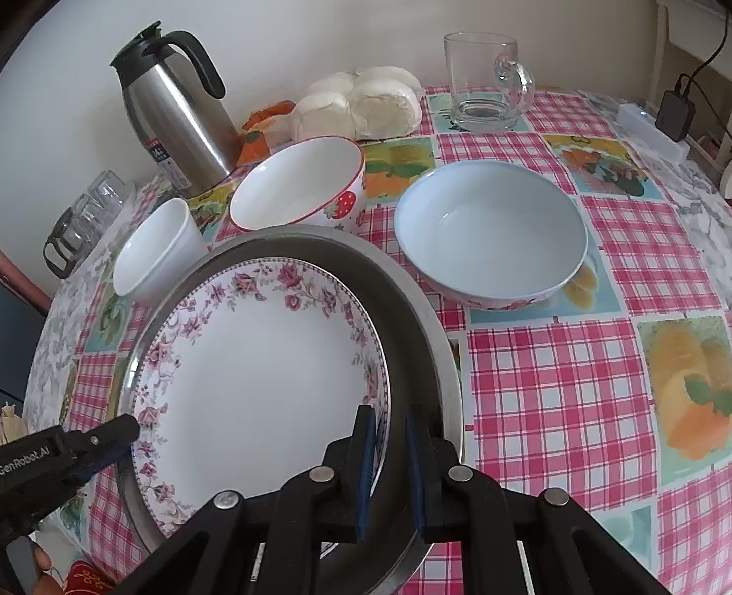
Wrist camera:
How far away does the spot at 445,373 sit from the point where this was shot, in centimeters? About 11.4 cm
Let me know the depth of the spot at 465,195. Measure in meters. About 0.198 m
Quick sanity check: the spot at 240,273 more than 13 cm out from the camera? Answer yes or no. Yes
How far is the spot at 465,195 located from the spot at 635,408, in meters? About 0.182 m
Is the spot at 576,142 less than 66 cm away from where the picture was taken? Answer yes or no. Yes
